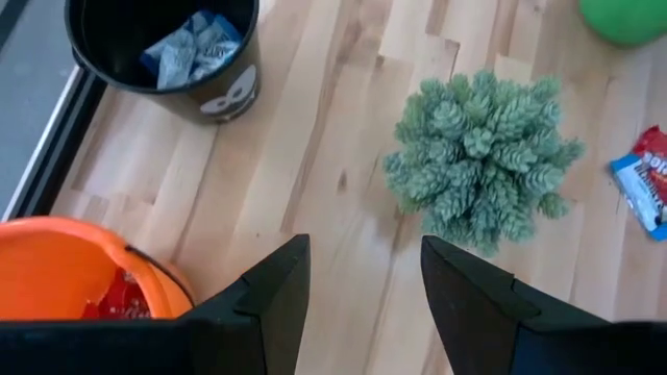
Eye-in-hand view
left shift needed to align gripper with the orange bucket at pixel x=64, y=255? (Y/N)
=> Y
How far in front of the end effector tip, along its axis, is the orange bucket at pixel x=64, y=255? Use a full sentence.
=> Projected onto the approach axis, the distance from the fingertips to the orange bucket at pixel x=64, y=255 comes to 121 mm.
